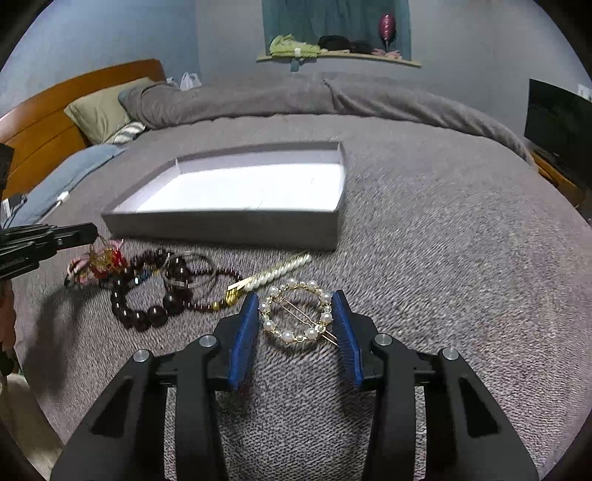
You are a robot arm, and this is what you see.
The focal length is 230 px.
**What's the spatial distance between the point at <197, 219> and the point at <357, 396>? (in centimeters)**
18 cm.

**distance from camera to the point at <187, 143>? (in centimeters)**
55 cm.

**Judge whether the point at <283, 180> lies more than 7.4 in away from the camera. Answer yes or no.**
Yes.

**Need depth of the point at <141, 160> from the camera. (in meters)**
0.51 m.

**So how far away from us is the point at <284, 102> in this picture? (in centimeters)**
68 cm.

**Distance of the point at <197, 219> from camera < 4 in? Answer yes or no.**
No.

